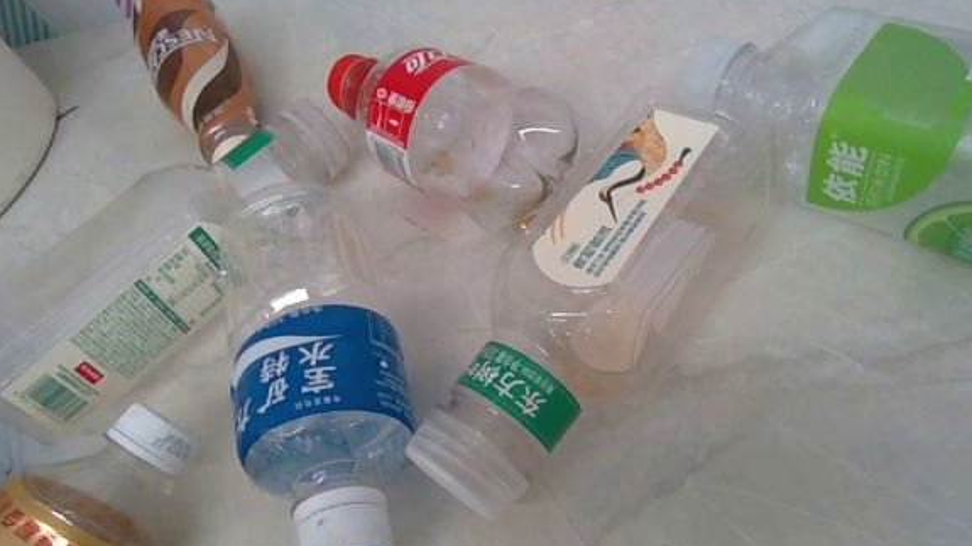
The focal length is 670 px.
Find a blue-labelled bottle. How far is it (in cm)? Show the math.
Position in the image: (318, 381)
Edge pixels: (234, 362), (399, 347)
Size in the image = sqrt((399 - 234)**2 + (362 - 347)**2) = 166 px
Physical size ~ 6.0 cm
Depth = focal length * physical size / size in the image = 670 * 6.0 / 166 = 24.2 cm
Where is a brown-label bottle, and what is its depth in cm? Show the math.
Position in the image: (202, 80)
Edge pixels: (157, 87), (234, 45)
Size in the image = sqrt((234 - 157)**2 + (87 - 45)**2) = 88 px
Physical size ~ 5.1 cm
Depth = focal length * physical size / size in the image = 670 * 5.1 / 88 = 38.8 cm
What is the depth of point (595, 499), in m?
0.234
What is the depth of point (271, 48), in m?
0.457
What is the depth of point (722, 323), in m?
0.252
